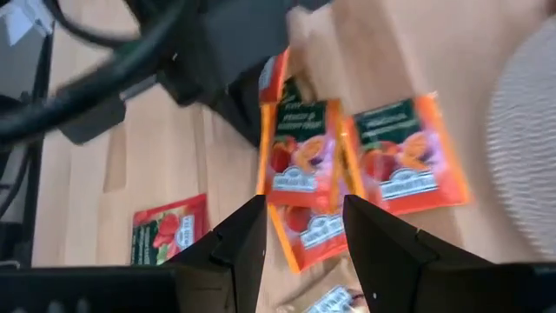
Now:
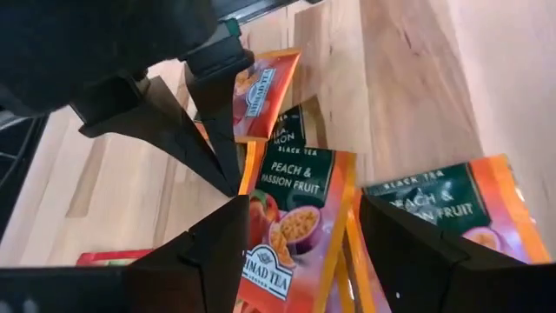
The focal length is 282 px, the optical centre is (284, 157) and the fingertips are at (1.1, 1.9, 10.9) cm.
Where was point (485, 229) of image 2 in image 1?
[419, 132]
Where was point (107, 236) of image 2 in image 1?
[153, 196]
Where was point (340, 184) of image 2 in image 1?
[333, 119]
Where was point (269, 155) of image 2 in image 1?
[280, 112]
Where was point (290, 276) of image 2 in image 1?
[313, 178]
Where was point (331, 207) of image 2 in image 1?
[330, 133]
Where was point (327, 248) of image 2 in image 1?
[333, 156]
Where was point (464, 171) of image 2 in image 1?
[408, 104]
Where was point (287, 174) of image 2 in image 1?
[297, 120]
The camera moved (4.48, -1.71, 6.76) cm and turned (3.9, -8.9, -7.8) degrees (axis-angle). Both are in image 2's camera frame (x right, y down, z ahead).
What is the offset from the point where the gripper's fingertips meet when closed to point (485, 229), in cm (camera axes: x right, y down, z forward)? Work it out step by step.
Match in image 1: (419, 132)
Lens distortion: small
Corrected for the turn = (419, 132) rotated by (-3.9, 8.9, 7.8) degrees = (478, 173)
Shift in y = 173 - 229 = -56 px
Pixels from centre = 173 - 157 = 16 px
Depth = (focal length * move down - pixels from centre * move ahead) / shift = (282 * (-1.71) - 16 * 6.76) / (-56) = (-482.22 - 108.16) / (-56) = -590.38 / (-56) = 10.5 cm
Right of the camera = (x - centre x) * depth / focal length = (485 - 284) * 10.5 / 282 = 7.5 cm
Down from the camera = (y - centre y) * depth / focal length = (229 - 157) * 10.5 / 282 = 2.7 cm
Offset = (right, down, depth) - fingertips = (7.5, 2.7, 10.5) - (1.1, 1.9, 10.9) = (6.4, 0.8, -0.4) cm
Would the fingertips close on that exact spot? no
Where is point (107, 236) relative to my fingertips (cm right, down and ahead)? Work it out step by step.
Match in image 1: (153, 196)
Lens distortion: small
Corrected for the turn = (153, 196) rotated by (-3.9, 8.9, 7.8) degrees = (197, 198)
Shift in x = 197 - 107 = 90 px
Pixels from centre = 197 - 284 = -87 px
Depth = (focal length * move right - pixels from centre * move ahead) / shift = (282 * 4.48 - (-87) * 6.76) / 90 = (1263.36 - (-588.12)) / 90 = 1851.48 / 90 = 20.6 cm
Right of the camera ≈ -13.1 cm
Down from the camera ≈ 5.9 cm
Offset = (right, down, depth) - fingertips = (-13.1, 5.9, 20.6) - (1.1, 1.9, 10.9) = (-14.2, 4.0, 9.7) cm
Would the fingertips close on that exact spot? no
